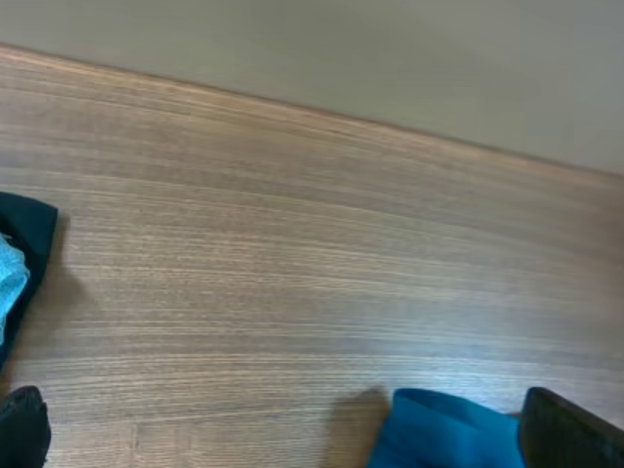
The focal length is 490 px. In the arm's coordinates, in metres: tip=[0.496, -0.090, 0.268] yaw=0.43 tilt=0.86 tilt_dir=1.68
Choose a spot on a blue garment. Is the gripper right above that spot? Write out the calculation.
Blue garment: at (444, 458)
Spot straight below the gripper: (148, 414)
Gap right in the picture ≈ 0.220 m
Gap up in the picture ≈ -0.029 m
Picture right, in the arm's axes = (cos(yaw), sin(yaw)) = (cos(0.43), sin(0.43)) = (0.909, 0.417)
Picture up, in the arm's axes = (-sin(yaw), cos(yaw)) = (-0.417, 0.909)
Move = gap right × picture right + gap up × picture up = 0.220 × (0.909, 0.417) + (-0.029) × (-0.417, 0.909) = (0.212, 0.065) m
New position = tip + move = (0.496, -0.090) + (0.212, 0.065) = (0.708, -0.025) m
Distance to move = √(0.212² + 0.065²) = 0.222 m
Lined up (within 0.02 m)? 0.222 ≥ 0.02, so no
